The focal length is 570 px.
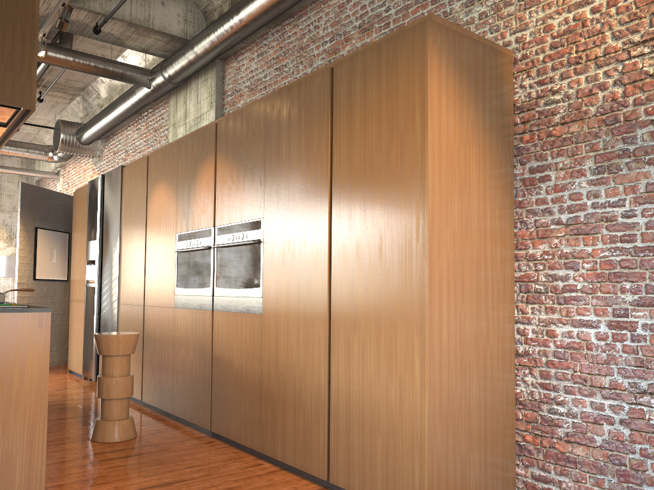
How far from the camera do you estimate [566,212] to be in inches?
141

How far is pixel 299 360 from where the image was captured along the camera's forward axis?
13.8 ft

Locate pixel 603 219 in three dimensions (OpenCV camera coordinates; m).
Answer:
(1.65, -0.26, 3.38)

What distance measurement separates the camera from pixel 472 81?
3.57m

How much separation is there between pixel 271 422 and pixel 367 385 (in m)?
1.20

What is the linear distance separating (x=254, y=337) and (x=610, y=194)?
285cm

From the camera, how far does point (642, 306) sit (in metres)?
3.19

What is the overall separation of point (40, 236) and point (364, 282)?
7910 millimetres

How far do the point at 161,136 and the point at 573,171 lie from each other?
6.90 meters

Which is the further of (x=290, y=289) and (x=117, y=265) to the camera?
(x=117, y=265)

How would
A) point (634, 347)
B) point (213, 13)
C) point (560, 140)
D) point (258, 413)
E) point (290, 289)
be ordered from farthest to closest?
point (213, 13)
point (258, 413)
point (290, 289)
point (560, 140)
point (634, 347)

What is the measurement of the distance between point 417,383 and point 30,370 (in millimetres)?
2342

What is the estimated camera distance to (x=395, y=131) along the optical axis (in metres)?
3.51

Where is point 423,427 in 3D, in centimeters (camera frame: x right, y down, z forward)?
(55, 94, 323)

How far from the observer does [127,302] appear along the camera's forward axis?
717 centimetres

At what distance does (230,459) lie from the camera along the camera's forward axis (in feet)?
15.2

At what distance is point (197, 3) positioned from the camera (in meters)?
7.43

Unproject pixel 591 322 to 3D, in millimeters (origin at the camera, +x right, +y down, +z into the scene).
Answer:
(1595, 357, 3410)

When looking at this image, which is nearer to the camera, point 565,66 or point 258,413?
point 565,66

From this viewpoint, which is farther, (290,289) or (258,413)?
(258,413)

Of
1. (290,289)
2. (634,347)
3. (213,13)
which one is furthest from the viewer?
(213,13)

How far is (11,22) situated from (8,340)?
1.96m

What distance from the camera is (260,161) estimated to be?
4.76 meters
